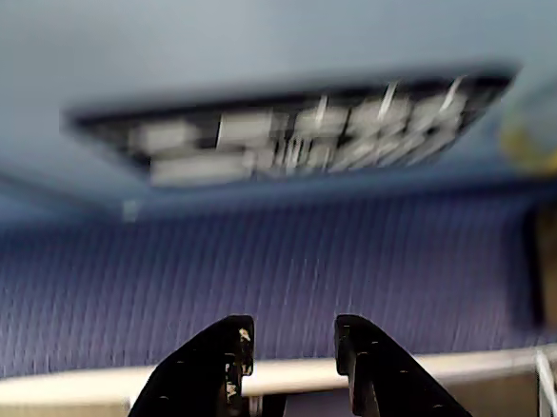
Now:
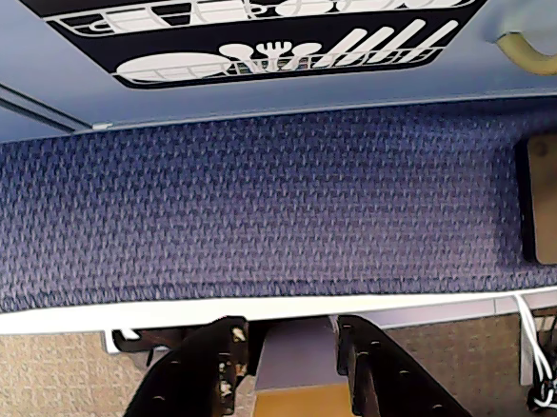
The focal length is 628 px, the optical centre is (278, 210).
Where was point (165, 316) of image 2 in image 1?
out of view
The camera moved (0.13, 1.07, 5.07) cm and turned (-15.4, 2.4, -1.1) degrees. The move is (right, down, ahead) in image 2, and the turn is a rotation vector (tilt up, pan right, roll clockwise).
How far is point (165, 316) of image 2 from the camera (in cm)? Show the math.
Same point in image 1: out of view, so can't triangulate
Depth by eye ≈ 36.8 cm
